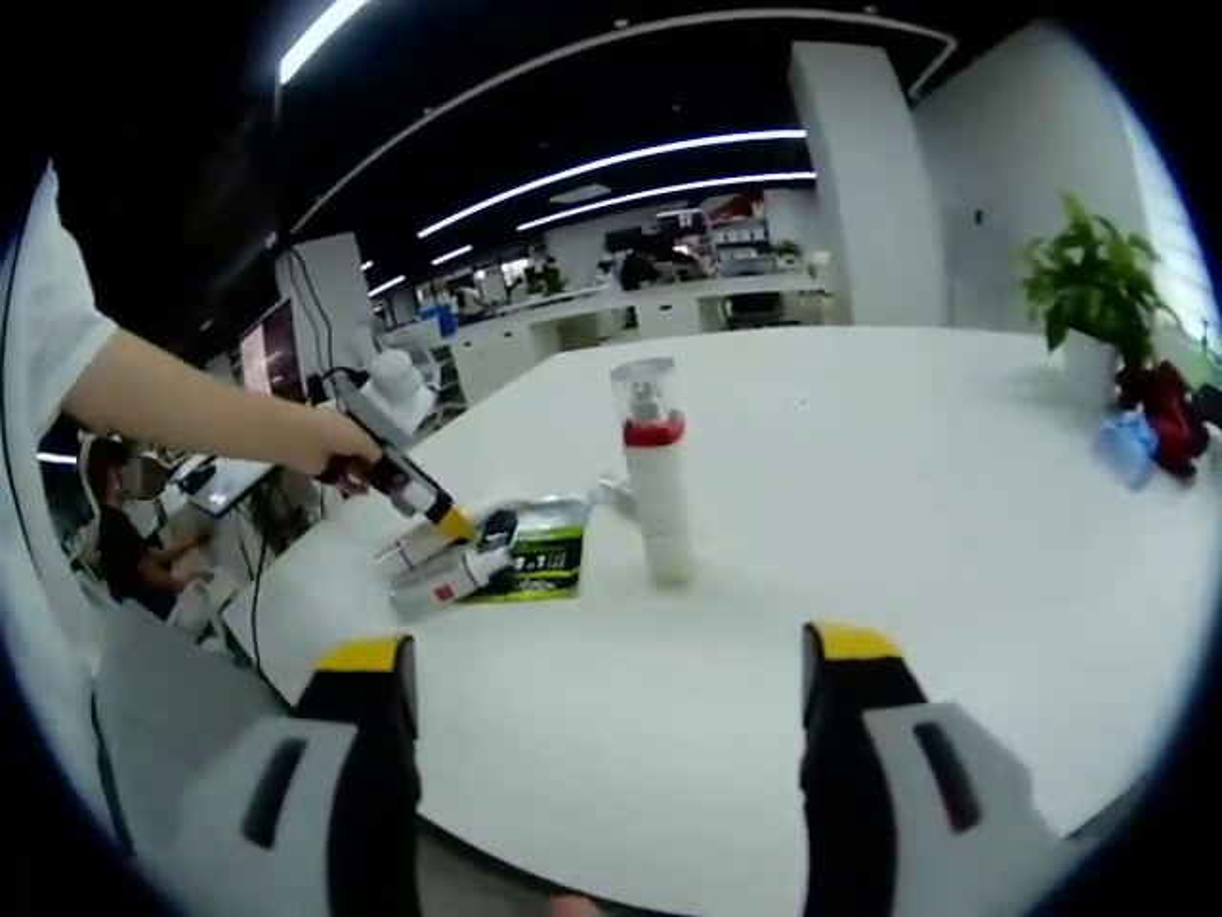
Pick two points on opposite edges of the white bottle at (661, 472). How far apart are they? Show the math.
True size ≈ 3.5 cm
Edges: (629, 477), (682, 470)
Apparent size = √((682 - 629)² + (477 - 470)²) = 53 px
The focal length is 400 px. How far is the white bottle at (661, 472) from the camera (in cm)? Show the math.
Depth = focal length × true size / apparent size = 400 × 3.5 / 53 = 26.4 cm
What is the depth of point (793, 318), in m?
2.79
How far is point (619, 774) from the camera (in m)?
0.17
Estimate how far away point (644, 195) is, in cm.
499.2
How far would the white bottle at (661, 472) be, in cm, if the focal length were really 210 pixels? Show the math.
Depth = focal length × true size / apparent size = 210 × 3.5 / 53 = 13.9 cm
